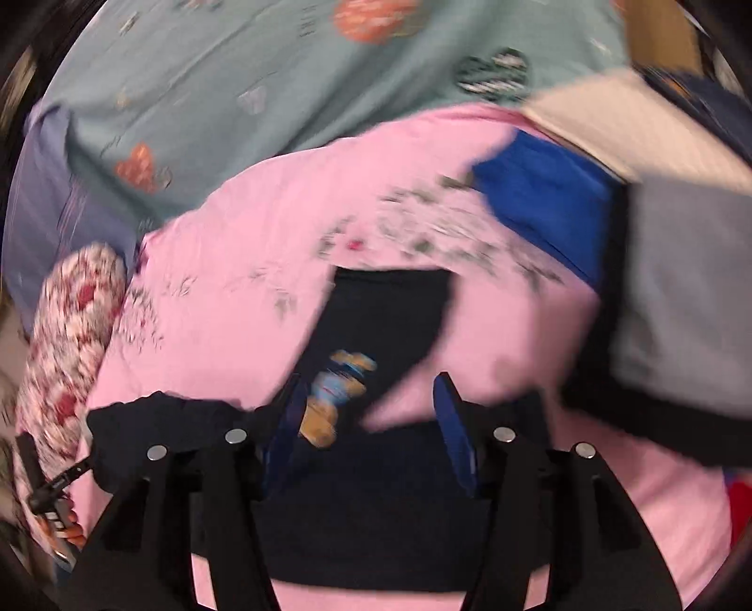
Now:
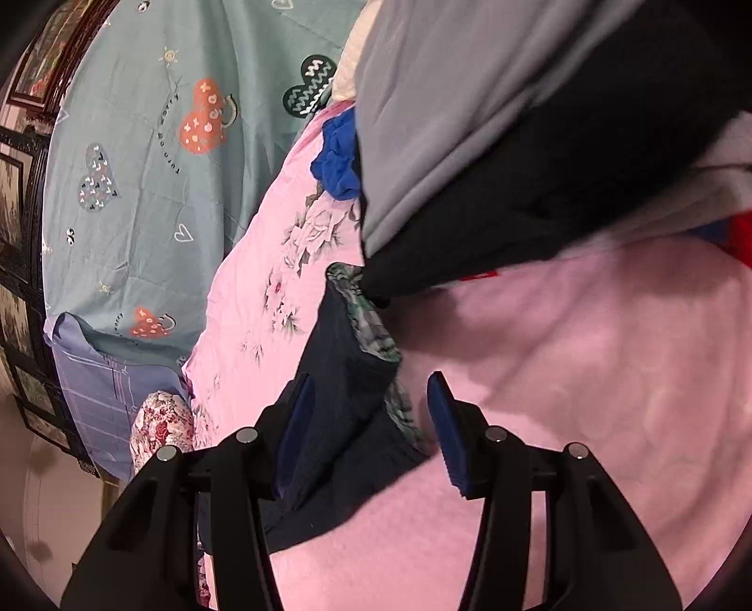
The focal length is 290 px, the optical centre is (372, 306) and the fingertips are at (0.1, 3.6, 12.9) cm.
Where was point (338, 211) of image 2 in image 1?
[492, 231]
